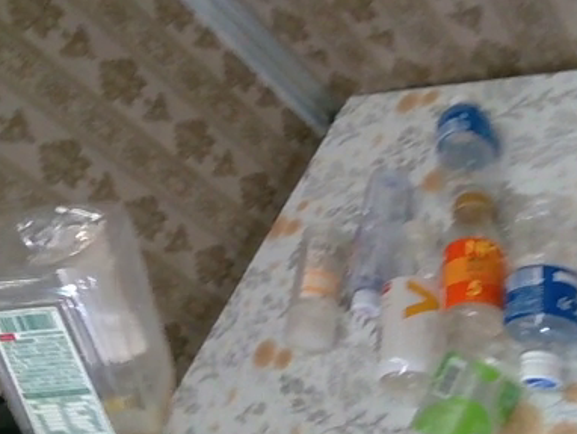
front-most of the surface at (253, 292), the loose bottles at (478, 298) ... The loose bottles at (478, 298).
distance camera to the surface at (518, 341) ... 46.9 cm.
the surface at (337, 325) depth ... 68.1 cm.
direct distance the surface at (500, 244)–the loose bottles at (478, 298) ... 8.4 cm.
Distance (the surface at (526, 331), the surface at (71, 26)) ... 67.7 cm.
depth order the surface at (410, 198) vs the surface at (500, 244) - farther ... The surface at (410, 198).
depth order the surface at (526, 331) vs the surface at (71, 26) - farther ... The surface at (71, 26).
